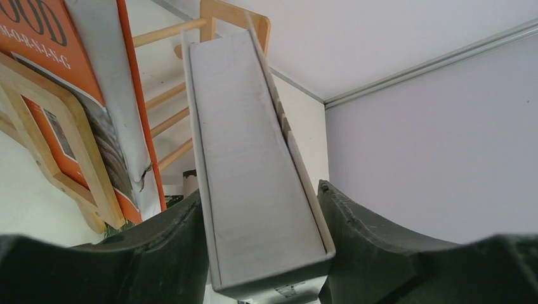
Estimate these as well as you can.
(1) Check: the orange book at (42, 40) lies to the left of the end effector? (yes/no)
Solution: Yes.
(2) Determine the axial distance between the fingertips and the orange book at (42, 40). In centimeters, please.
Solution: 13cm.
